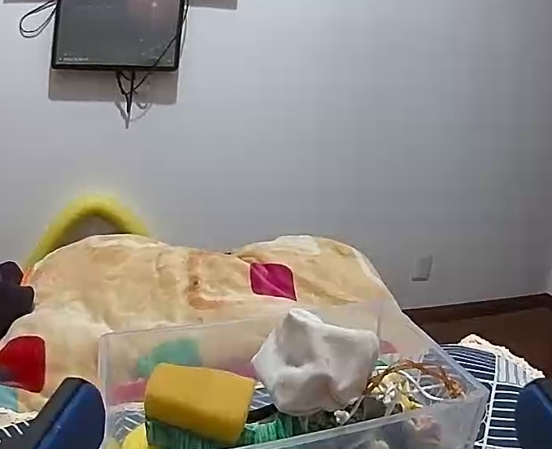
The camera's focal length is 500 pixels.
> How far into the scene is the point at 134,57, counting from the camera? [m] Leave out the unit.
1.40
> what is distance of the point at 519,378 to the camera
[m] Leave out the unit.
0.41
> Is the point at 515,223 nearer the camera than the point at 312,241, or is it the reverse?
point at 312,241
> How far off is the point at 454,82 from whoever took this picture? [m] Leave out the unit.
1.84
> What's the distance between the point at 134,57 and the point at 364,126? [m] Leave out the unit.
0.85
